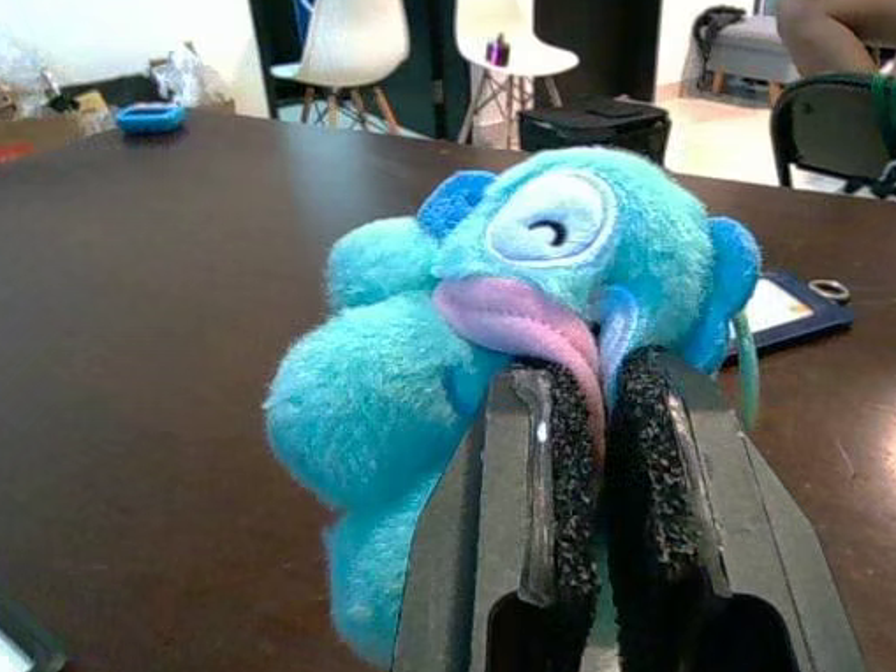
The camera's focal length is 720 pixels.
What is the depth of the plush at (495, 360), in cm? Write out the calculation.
Actual size ≈ 7.3 cm
Edges: (310, 489), (706, 214)
Size in the image = √((706 - 310)² + (489 - 214)²) = 482 px
Depth = focal length × actual size / size in the image = 720 × 7.3 / 482 = 10.9 cm
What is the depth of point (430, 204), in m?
0.135
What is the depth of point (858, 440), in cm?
32.8
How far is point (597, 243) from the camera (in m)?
0.105
